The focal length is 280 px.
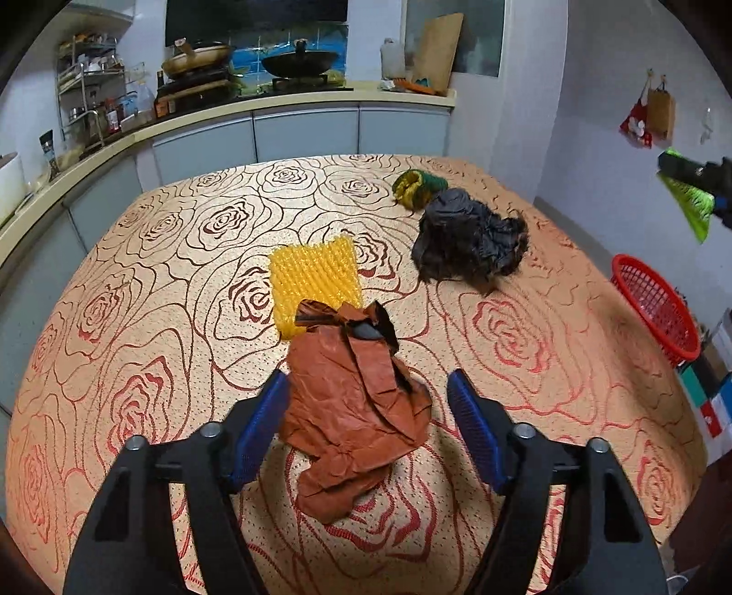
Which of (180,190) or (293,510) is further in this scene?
(180,190)

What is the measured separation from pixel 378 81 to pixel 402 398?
162.9 centimetres

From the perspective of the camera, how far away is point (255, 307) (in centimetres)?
19.2

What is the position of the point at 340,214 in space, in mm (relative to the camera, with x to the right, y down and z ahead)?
(-27, -95, 290)

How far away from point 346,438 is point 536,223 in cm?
35.7

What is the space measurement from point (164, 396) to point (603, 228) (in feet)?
7.879

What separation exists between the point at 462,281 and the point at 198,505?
223 millimetres

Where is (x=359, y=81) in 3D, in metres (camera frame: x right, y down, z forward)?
(-0.033, -1.170, 1.145)

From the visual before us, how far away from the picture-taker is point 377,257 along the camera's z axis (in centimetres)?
23.8

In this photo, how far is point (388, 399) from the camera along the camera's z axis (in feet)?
0.322

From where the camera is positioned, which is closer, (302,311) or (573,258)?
(302,311)

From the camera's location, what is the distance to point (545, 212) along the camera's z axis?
6.332 feet

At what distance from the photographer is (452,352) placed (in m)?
0.171

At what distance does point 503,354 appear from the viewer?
0.170m

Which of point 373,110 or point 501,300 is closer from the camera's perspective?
point 501,300

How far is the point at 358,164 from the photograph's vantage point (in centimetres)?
42.1

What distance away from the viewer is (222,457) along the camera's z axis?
6.4 centimetres

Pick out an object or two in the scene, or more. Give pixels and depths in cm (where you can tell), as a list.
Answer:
- green-yellow wrapper (419, 188): 27.7 cm
- yellow foam net (314, 275)
- rose-patterned table (137, 284): 20.5 cm
- crumpled black plastic bag (469, 240): 18.9 cm
- crumpled brown paper bag (355, 396): 10.4 cm
